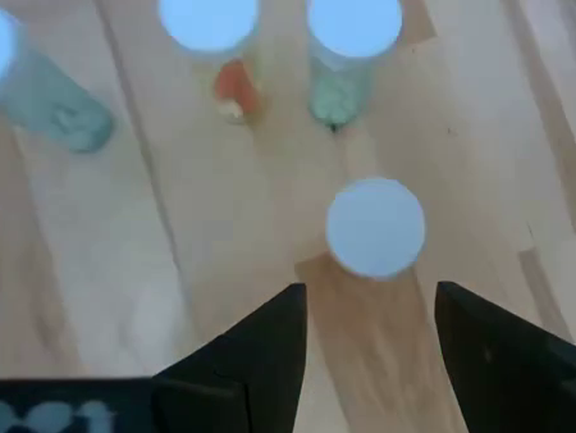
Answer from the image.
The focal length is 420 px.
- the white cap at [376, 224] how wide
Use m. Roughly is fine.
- For the white cap at [376, 224], the width is 0.03 m.
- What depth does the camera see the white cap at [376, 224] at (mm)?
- The white cap at [376, 224] appears at a camera distance of 111 mm.
